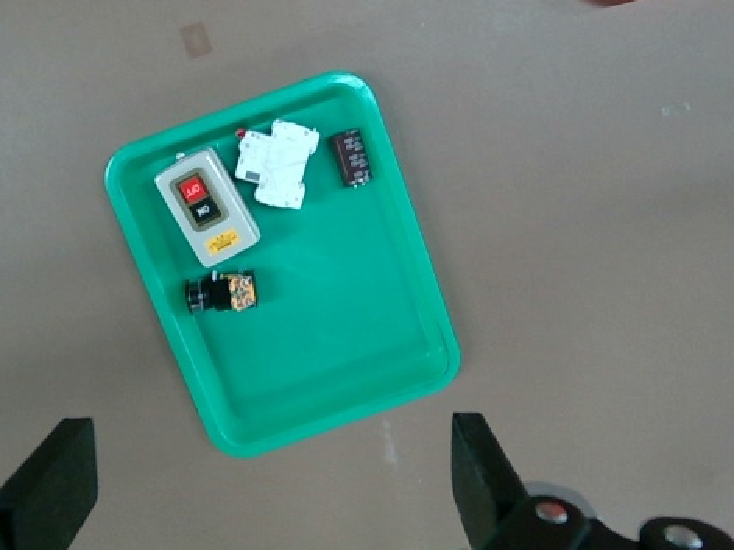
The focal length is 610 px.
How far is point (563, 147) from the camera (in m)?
0.598
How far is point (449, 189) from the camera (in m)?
0.599
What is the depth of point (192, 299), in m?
0.571
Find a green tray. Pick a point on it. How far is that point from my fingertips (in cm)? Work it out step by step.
Where the fingertips would meet: at (277, 426), depth ≈ 16.4 cm
Green tray: at (346, 338), depth ≈ 61.7 cm
Ahead = object depth - fingertip depth = 61.7 - 16.4 = 45.3 cm
Right of the fingertips ≈ 4.3 cm
Down from the fingertips ≈ 8.1 cm
Distance = √(ahead² + right² + down²) = √(45.3² + 4.3² + 8.1²) = 46.2 cm
